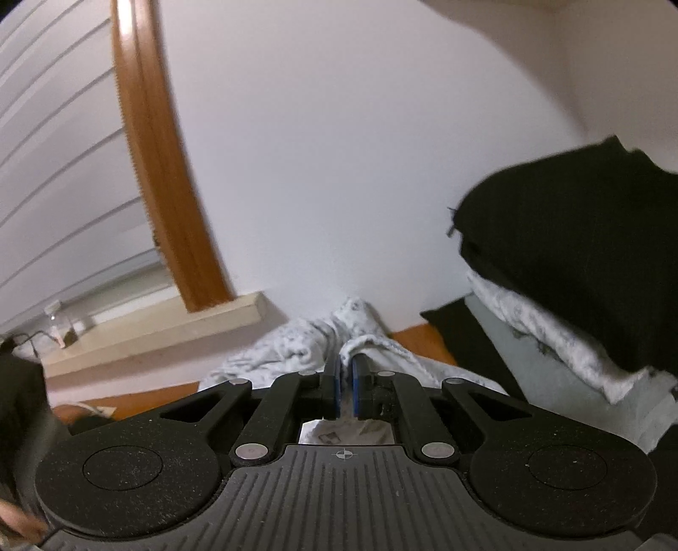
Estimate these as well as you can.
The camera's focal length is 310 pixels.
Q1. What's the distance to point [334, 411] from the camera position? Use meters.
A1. roughly 0.092 meters

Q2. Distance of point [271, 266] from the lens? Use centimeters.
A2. roughly 39.1 centimeters

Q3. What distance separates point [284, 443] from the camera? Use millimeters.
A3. roughly 62 millimeters

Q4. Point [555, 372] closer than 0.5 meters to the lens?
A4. yes

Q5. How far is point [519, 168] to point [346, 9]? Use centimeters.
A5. roughly 29.1 centimeters

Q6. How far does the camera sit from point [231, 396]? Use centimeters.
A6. roughly 7.8 centimeters

